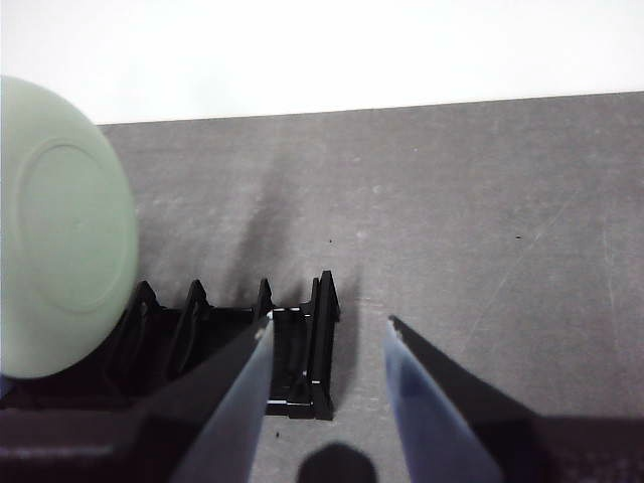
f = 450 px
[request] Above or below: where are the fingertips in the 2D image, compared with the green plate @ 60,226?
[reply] Below.
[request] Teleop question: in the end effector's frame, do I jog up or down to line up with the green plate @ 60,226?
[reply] Down.
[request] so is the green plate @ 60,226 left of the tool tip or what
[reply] Yes.
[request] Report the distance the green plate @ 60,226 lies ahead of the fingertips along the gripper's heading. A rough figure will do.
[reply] 0.17 metres.
